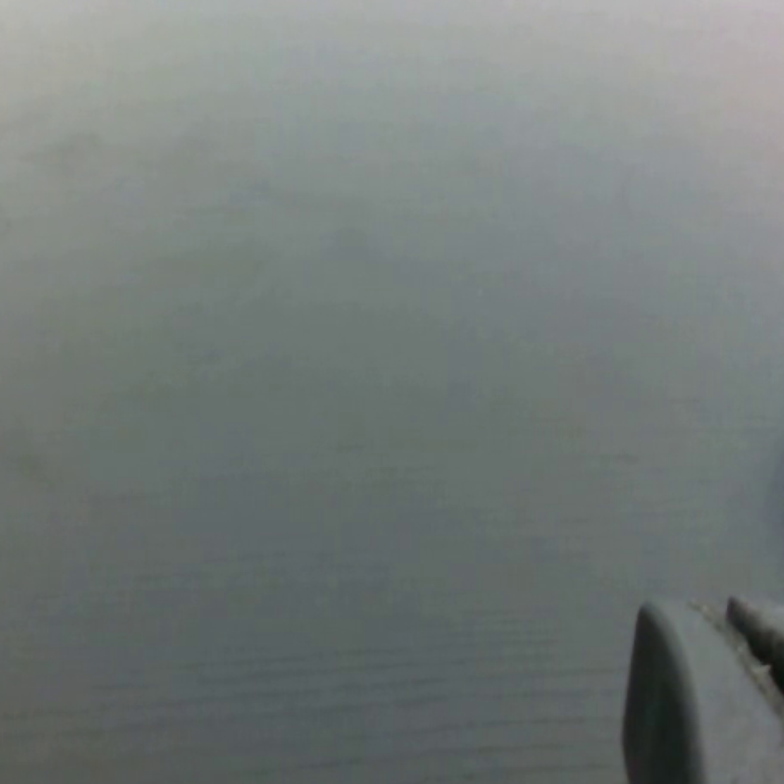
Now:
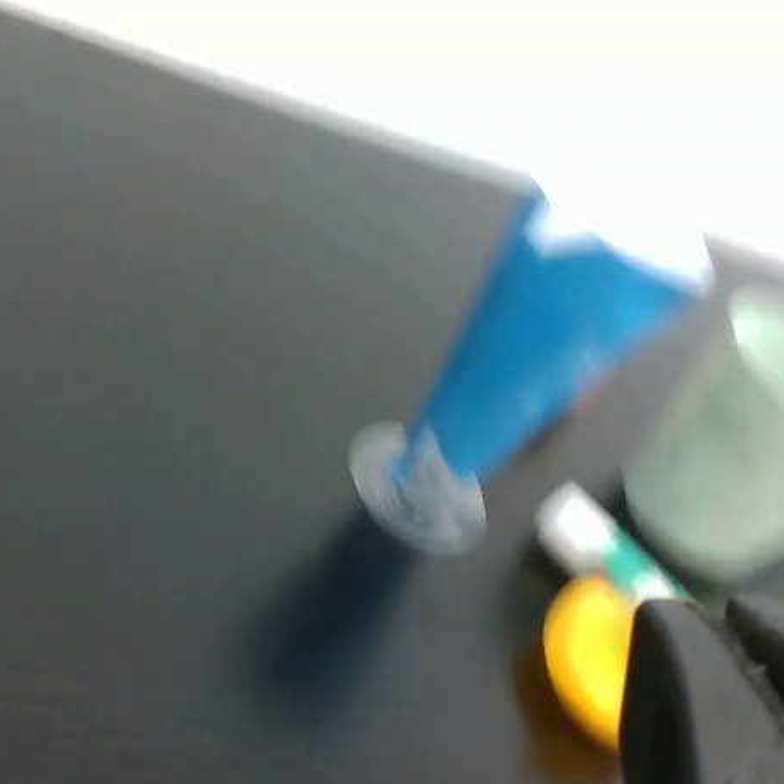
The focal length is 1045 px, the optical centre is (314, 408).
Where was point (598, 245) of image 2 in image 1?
out of view
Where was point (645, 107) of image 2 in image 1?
out of view
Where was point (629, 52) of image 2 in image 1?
out of view
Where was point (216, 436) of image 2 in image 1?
[708, 197]
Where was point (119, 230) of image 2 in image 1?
[537, 59]
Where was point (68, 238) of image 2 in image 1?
[489, 76]
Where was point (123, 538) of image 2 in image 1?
[639, 293]
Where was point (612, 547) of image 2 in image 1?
out of view
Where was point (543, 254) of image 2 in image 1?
out of view
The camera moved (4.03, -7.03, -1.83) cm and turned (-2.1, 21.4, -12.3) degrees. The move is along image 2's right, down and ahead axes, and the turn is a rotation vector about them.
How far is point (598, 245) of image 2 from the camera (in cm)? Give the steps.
Same point in image 1: out of view, so can't triangulate
Estimated depth: about 27.8 cm
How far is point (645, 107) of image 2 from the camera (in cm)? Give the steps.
Same point in image 1: out of view, so can't triangulate
Estimated depth: about 64.4 cm
